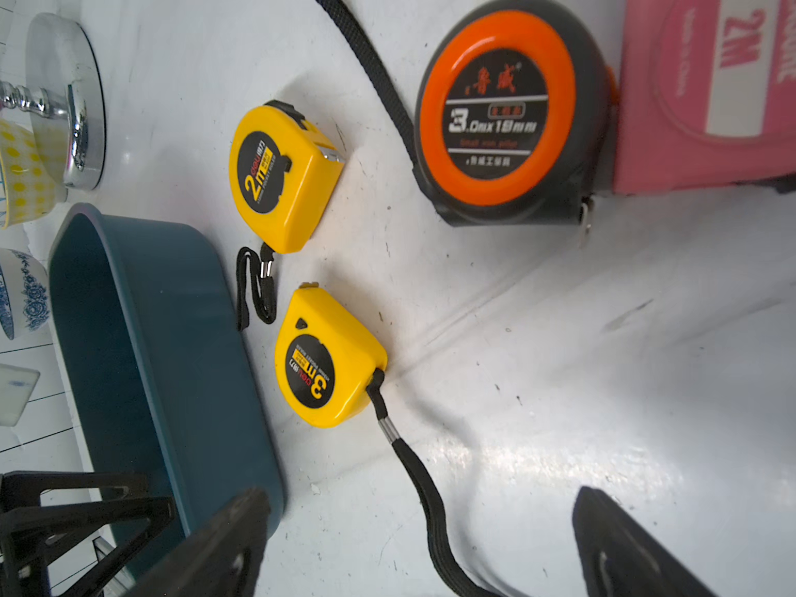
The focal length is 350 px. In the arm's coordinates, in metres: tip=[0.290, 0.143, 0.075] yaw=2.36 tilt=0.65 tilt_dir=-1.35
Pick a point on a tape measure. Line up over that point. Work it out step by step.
Tape measure: pixel (284, 169)
Going straight down, the gripper lands at: (502, 421)
Error right in the image ~ -0.097 m
Error up in the image ~ 0.102 m
Image right, in the arm's axes = (cos(yaw), sin(yaw)) = (cos(2.36), sin(2.36)) = (-0.710, 0.704)
Image up, in the arm's axes = (-sin(yaw), cos(yaw)) = (-0.704, -0.710)
Move = error right * image right + error up * image up = -0.097 * (-0.710, 0.704) + 0.102 * (-0.704, -0.710) = (-0.003, -0.141) m
New position = tip + move = (0.290, 0.143) + (-0.003, -0.141) = (0.287, 0.002) m
Length of the move = sqrt((-0.003)**2 + (-0.141)**2) = 0.141 m
Already lined up (within 0.02 m)? 0.141 >= 0.02, so no
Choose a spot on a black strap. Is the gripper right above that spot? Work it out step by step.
Black strap: pixel (446, 569)
Going straight down, the gripper lands at: (502, 421)
Error right in the image ~ -0.019 m
Error up in the image ~ -0.066 m
Image right, in the arm's axes = (cos(yaw), sin(yaw)) = (cos(2.36), sin(2.36)) = (-0.710, 0.704)
Image up, in the arm's axes = (-sin(yaw), cos(yaw)) = (-0.704, -0.710)
Move = error right * image right + error up * image up = -0.019 * (-0.710, 0.704) + (-0.066) * (-0.704, -0.710) = (0.060, 0.033) m
New position = tip + move = (0.290, 0.143) + (0.060, 0.033) = (0.350, 0.176) m
Length of the move = sqrt(0.060**2 + 0.033**2) = 0.068 m
Lined up (within 0.02 m)? 0.068 >= 0.02, so no
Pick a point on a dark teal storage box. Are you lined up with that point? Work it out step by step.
Dark teal storage box: pixel (143, 311)
Going straight down, the gripper lands at: (502, 421)
Error right in the image ~ -0.186 m
Error up in the image ~ 0.037 m
Image right, in the arm's axes = (cos(yaw), sin(yaw)) = (cos(2.36), sin(2.36)) = (-0.710, 0.704)
Image up, in the arm's axes = (-sin(yaw), cos(yaw)) = (-0.704, -0.710)
Move = error right * image right + error up * image up = -0.186 * (-0.710, 0.704) + 0.037 * (-0.704, -0.710) = (0.106, -0.157) m
New position = tip + move = (0.290, 0.143) + (0.106, -0.157) = (0.396, -0.014) m
Length of the move = sqrt(0.106**2 + (-0.157)**2) = 0.189 m
Lined up (within 0.02 m)? 0.189 >= 0.02, so no
